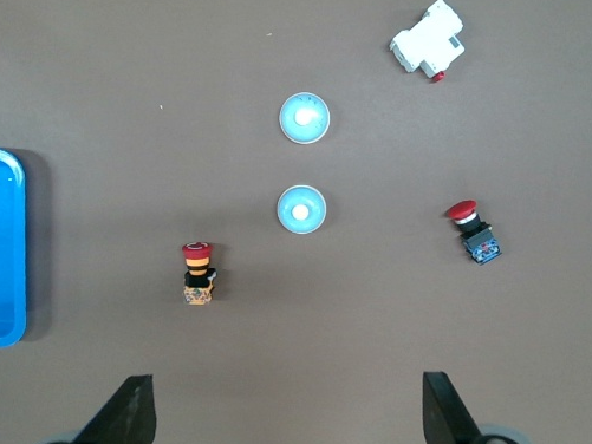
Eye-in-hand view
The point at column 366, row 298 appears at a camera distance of 618 mm.
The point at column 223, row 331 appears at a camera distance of 637 mm.
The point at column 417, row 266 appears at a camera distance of 607 mm.
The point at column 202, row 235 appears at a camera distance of 619 mm.
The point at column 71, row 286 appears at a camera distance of 641 mm.
